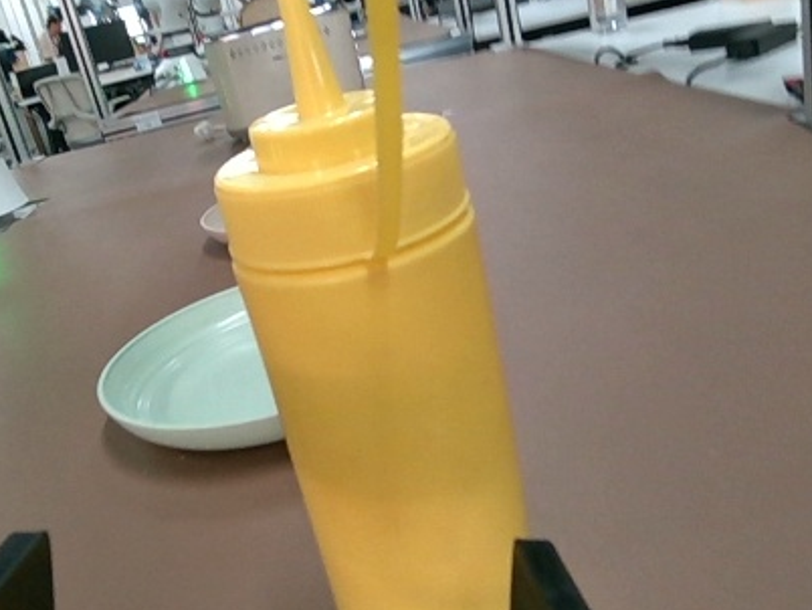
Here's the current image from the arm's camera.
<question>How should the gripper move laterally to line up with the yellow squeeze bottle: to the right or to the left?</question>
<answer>Right.</answer>
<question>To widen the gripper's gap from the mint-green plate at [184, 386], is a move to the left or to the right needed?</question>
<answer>Right.</answer>
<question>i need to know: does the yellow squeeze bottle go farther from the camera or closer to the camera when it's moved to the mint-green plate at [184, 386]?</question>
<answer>Farther.</answer>
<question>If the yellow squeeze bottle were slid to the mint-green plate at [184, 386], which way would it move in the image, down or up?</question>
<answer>Down.</answer>
